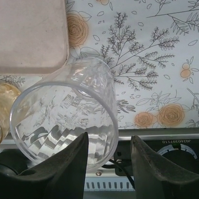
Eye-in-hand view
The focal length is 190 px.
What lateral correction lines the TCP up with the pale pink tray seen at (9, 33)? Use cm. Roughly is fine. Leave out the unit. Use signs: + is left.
+13
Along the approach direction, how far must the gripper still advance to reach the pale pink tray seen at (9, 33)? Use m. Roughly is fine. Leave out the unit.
0.15
